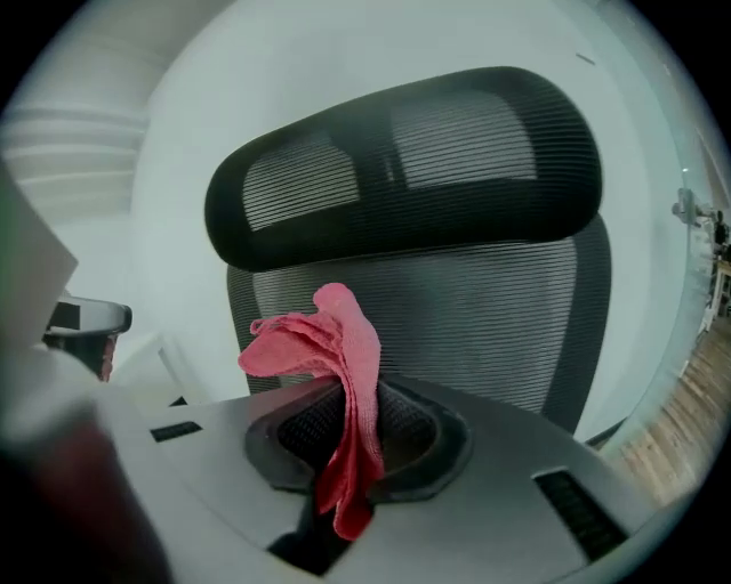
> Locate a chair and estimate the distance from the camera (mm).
(491, 309), 143 millimeters
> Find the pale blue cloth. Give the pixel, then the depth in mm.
not in view
